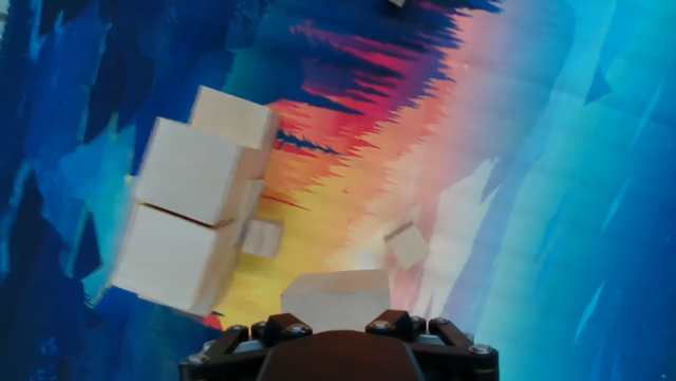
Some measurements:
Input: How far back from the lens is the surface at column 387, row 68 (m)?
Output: 0.440 metres
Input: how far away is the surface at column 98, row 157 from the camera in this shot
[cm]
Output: 45.1 centimetres
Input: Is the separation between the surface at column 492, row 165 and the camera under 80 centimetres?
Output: yes
